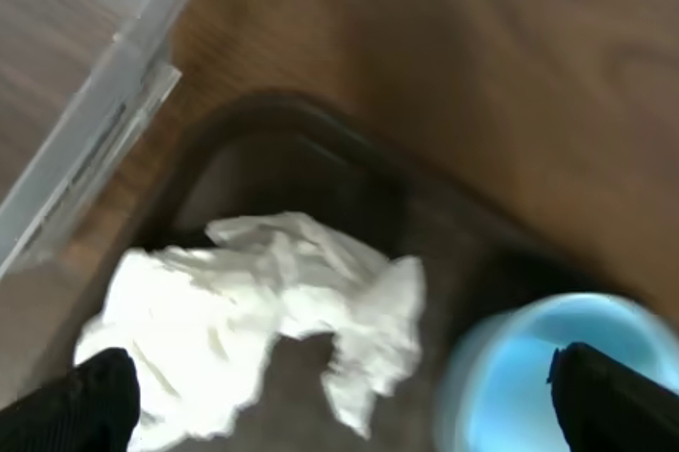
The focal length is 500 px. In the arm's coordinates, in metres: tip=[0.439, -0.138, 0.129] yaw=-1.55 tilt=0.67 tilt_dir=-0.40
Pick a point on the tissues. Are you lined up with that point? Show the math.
Tissues: pixel (255, 312)
Where the gripper would land, going straight down: (261, 327)
Offset right in the picture ≈ -0.002 m
Offset up in the picture ≈ 0.005 m
Picture right, in the arm's axes = (cos(yaw), sin(yaw)) = (cos(-1.55), sin(-1.55)) = (0.021, -1.000)
Picture up, in the arm's axes = (-sin(yaw), cos(yaw)) = (1.000, 0.021)
Move = offset right × picture right + offset up × picture up = -0.002 × (0.021, -1.000) + 0.005 × (1.000, 0.021) = (0.005, 0.002) m
New position = tip + move = (0.439, -0.138) + (0.005, 0.002) = (0.444, -0.136) m
Distance to move = √(0.005² + 0.002²) = 0.005 m
Lined up (within 0.02 m)? 0.005 < 0.02, so yes
